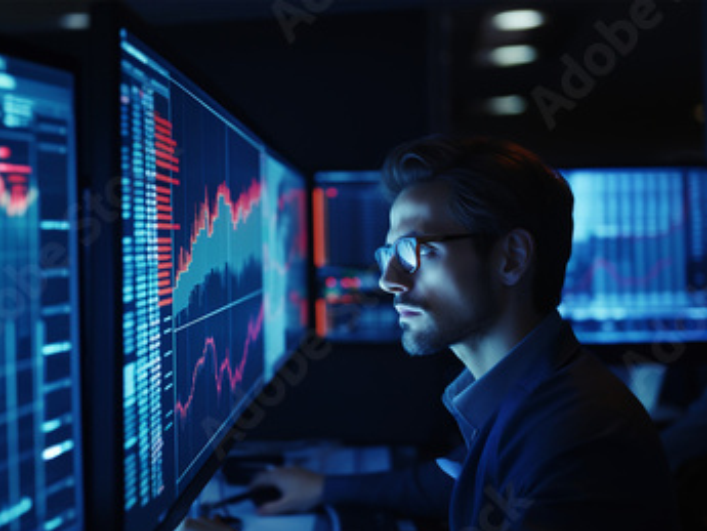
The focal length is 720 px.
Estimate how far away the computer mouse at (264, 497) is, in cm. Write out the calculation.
Endpoints: (250, 494), (283, 494)
Physical size ≈ 8.1 cm
Apparent size = 283 − 250 = 33 px
Depth = focal length × physical size / apparent size = 720 × 8.1 / 33 = 176.7 cm
